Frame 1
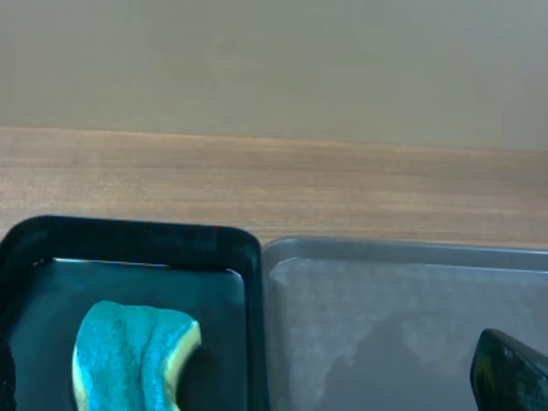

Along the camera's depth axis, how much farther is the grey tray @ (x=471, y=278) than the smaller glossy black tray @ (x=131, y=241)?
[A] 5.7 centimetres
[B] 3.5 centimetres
[A]
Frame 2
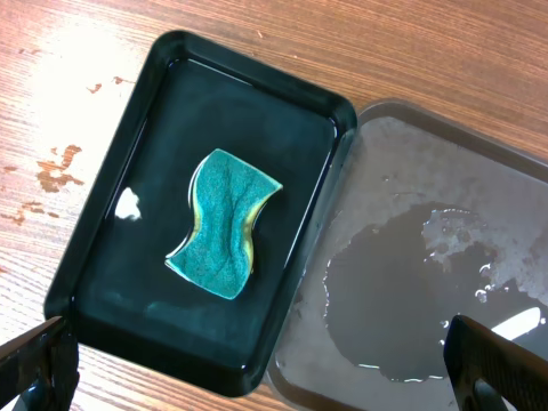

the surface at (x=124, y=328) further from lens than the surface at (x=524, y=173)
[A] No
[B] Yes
[A]
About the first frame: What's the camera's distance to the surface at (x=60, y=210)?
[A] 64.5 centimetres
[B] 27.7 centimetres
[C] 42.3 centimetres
[C]
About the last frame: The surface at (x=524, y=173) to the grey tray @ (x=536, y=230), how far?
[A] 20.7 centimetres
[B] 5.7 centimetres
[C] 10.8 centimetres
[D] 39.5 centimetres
[B]
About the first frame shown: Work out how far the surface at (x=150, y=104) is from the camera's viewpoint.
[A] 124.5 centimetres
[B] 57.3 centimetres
[B]
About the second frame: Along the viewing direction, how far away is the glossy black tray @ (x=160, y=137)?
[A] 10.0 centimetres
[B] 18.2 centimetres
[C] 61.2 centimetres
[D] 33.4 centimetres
[D]
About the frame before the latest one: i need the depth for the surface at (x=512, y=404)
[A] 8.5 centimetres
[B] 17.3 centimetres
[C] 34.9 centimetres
[A]
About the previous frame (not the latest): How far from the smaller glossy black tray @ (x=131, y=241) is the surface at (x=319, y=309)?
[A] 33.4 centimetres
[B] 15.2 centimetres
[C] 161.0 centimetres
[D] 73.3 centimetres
[B]
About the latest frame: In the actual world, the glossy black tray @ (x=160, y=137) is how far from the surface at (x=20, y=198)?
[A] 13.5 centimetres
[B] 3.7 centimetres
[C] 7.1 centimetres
[A]
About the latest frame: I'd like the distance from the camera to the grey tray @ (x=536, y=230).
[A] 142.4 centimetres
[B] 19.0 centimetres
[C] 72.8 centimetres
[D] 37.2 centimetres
[D]
